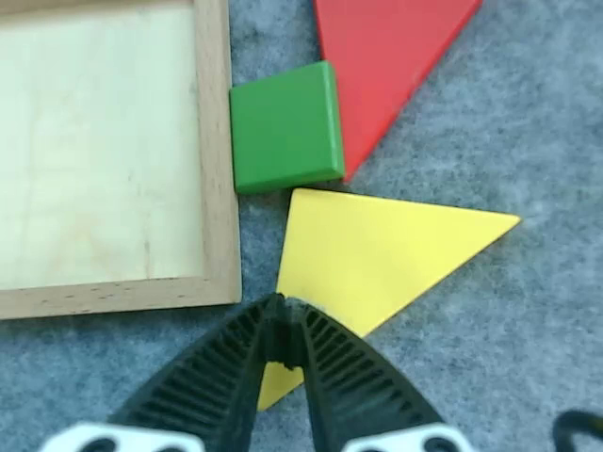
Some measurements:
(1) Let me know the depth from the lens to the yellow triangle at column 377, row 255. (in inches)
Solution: 5 in
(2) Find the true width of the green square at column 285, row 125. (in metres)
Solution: 0.03 m
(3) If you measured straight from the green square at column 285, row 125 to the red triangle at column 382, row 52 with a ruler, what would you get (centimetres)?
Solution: 4 cm
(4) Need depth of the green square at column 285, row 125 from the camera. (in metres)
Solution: 0.13 m
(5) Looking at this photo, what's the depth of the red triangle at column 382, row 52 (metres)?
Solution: 0.13 m
